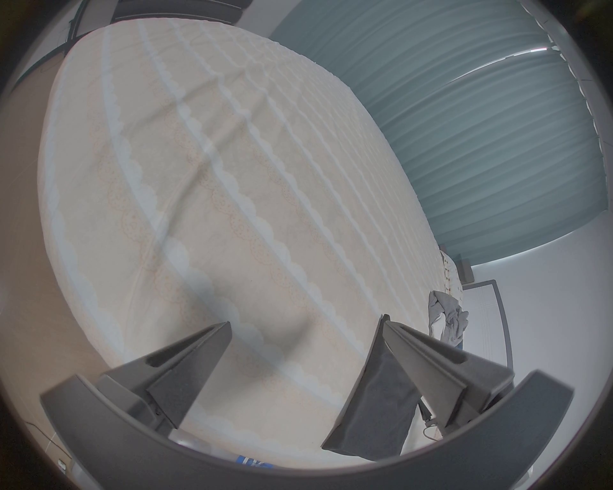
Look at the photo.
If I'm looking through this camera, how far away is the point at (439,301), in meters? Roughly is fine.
0.51 m
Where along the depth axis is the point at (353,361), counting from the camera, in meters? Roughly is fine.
0.19 m
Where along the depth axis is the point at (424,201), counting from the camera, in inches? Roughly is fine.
51 in
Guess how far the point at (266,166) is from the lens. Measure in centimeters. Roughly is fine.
18 cm
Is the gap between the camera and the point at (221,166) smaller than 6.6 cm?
No
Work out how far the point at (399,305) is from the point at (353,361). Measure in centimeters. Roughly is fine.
20 cm
